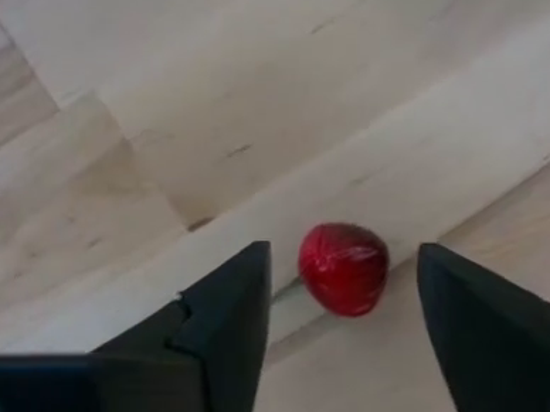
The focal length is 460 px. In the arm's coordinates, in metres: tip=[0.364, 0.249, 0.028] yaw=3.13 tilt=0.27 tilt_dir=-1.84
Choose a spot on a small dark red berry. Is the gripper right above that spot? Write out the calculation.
Small dark red berry: at (343, 266)
Where the gripper would land: (344, 257)
Gap right in the picture ~ -0.001 m
Gap up in the picture ~ -0.003 m
Picture right, in the arm's axes = (cos(yaw), sin(yaw)) = (cos(3.13), sin(3.13)) = (-1.000, 0.012)
Picture up, in the arm's axes = (-sin(yaw), cos(yaw)) = (-0.012, -1.000)
Move = gap right * picture right + gap up * picture up = -0.001 * (-1.000, 0.012) + (-0.003) * (-0.012, -1.000) = (0.001, 0.003) m
Goal = tip + move = (0.364, 0.249) + (0.001, 0.003) = (0.365, 0.252) m
Distance to move = sqrt(0.001**2 + 0.003**2) = 0.003 m
Lined up (within 0.02 m)? 0.003 < 0.02, so yes
